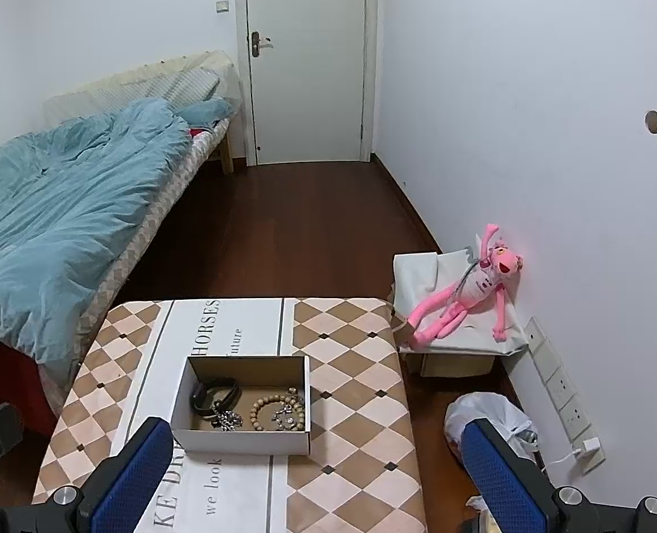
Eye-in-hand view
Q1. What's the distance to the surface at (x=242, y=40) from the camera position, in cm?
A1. 196.6 cm

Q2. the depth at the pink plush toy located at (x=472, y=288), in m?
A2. 0.968 m

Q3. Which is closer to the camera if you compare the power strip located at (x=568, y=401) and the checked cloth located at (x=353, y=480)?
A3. The checked cloth

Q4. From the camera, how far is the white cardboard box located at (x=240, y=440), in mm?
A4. 380 mm

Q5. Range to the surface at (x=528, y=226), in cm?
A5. 84.4 cm

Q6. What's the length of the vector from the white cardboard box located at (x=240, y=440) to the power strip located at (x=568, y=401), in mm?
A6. 752 mm

